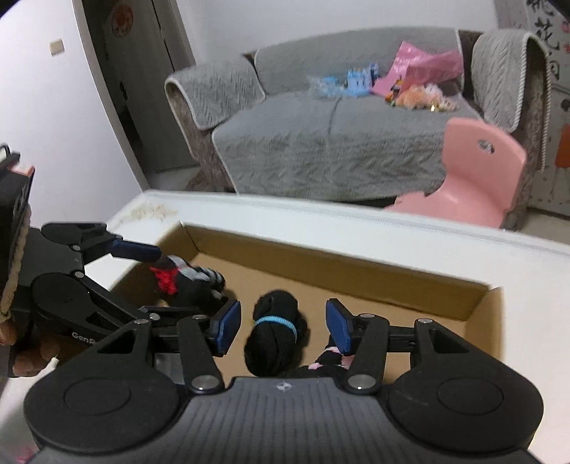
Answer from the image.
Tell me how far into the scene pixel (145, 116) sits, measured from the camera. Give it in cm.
183.8 centimetres
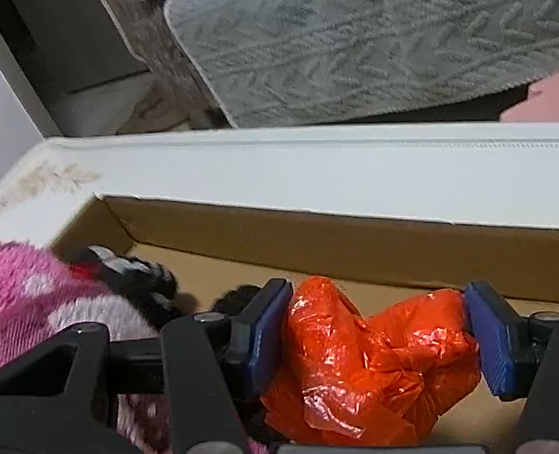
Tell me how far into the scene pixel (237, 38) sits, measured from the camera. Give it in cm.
114.4 centimetres
